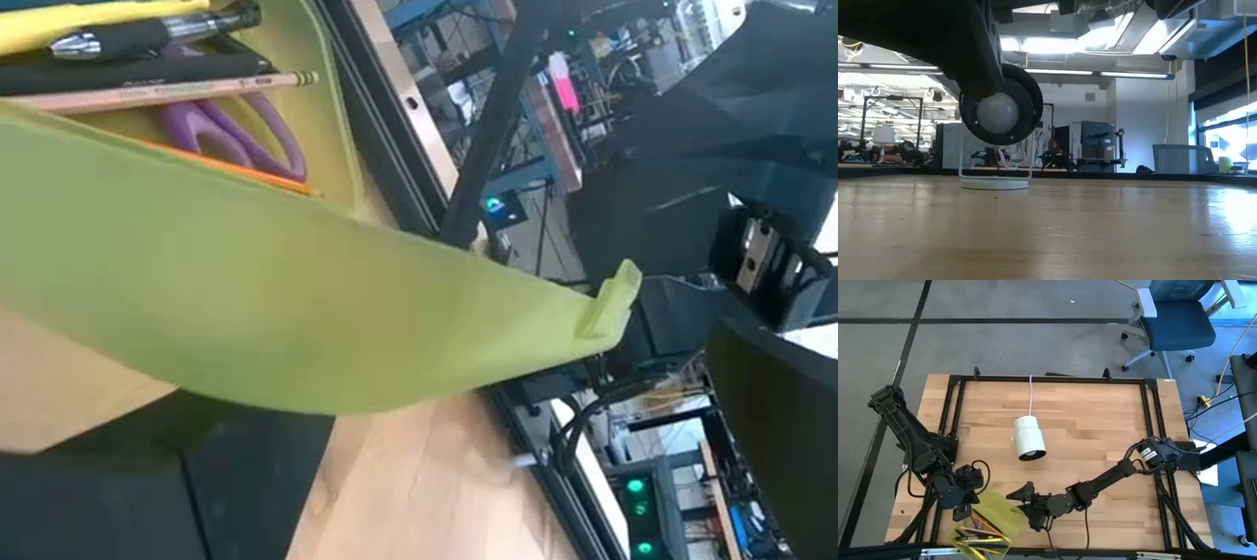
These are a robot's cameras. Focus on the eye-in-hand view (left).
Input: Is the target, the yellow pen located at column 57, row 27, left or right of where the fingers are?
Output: left
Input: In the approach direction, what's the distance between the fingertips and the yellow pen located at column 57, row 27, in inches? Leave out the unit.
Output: 3.5
